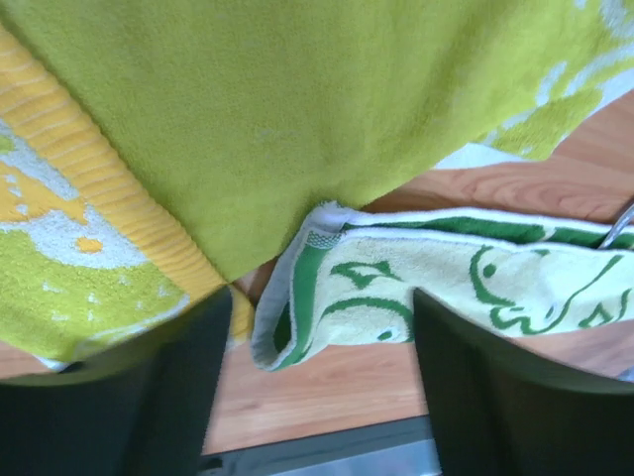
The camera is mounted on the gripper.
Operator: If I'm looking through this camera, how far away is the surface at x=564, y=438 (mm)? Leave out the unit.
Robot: 56
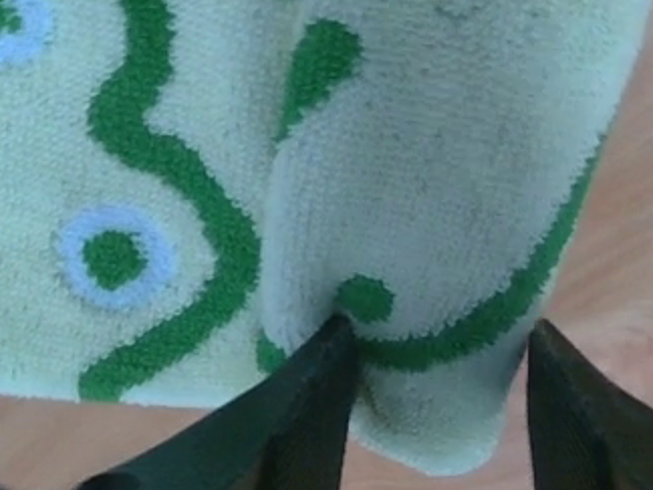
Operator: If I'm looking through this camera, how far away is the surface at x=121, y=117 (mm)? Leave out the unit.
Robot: 129
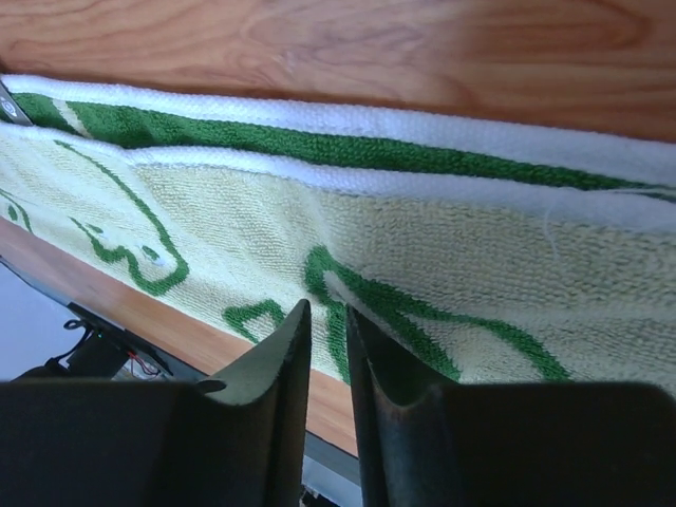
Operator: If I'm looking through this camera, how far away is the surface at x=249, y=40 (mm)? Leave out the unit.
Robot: 84
